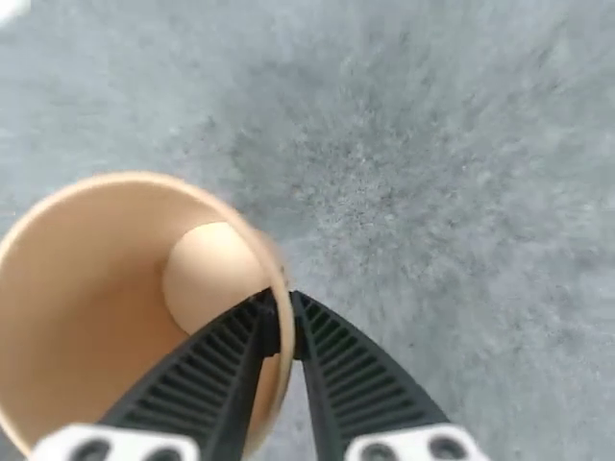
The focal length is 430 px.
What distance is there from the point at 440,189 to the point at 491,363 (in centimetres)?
10.4

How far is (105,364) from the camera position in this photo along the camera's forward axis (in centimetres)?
16.2

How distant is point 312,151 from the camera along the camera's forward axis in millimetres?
271

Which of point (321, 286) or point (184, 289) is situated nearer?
point (184, 289)

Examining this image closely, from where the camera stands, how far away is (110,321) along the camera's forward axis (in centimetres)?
17.3

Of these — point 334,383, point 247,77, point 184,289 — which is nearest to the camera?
point 334,383

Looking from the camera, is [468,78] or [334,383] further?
[468,78]

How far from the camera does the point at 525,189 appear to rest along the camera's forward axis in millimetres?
253

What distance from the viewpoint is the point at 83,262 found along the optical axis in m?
0.16

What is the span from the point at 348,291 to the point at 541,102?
0.16 m

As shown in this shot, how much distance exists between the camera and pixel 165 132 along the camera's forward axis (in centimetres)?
28.2

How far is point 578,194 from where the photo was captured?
249 mm

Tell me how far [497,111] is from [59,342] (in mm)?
251

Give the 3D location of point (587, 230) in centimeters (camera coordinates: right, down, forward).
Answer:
(15.3, -0.1, 24.5)

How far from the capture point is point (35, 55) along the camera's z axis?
0.30 metres

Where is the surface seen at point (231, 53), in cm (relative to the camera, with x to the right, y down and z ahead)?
(-5.6, -11.6, 28.3)

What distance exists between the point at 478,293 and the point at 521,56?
0.14 meters
